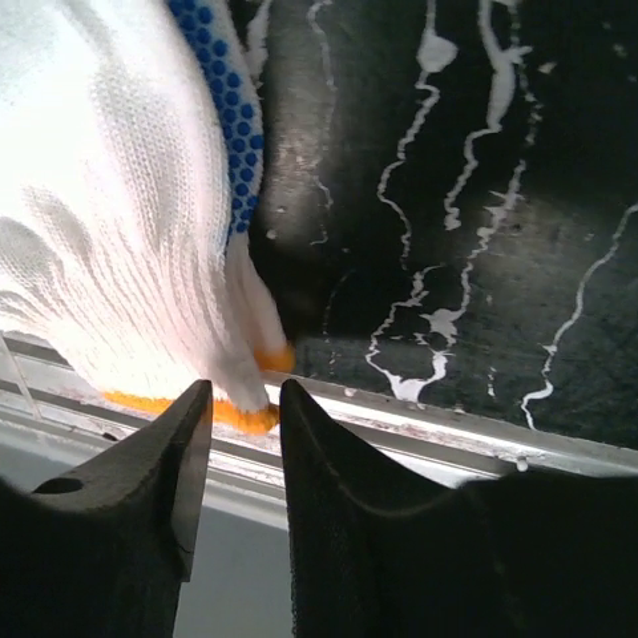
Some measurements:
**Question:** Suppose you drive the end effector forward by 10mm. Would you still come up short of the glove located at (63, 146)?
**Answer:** Yes.

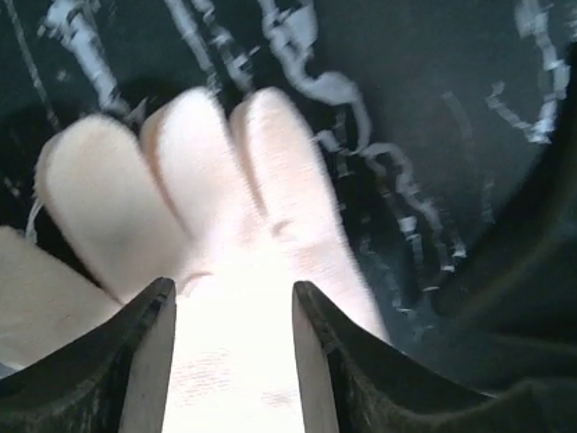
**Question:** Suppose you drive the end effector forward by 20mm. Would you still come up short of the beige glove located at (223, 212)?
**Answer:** Yes.

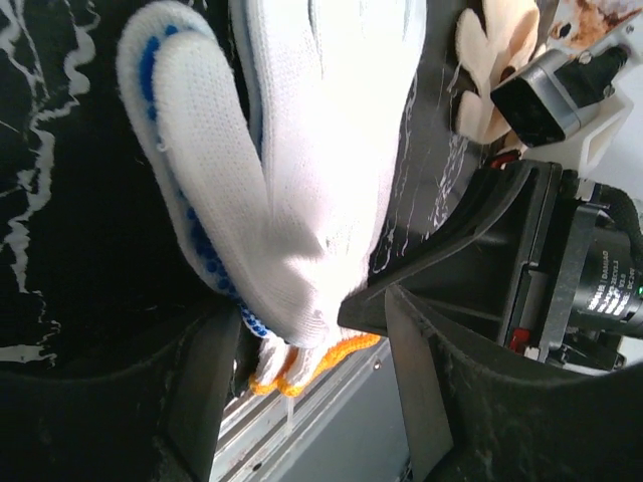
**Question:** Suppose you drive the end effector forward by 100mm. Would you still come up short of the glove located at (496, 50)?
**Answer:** Yes.

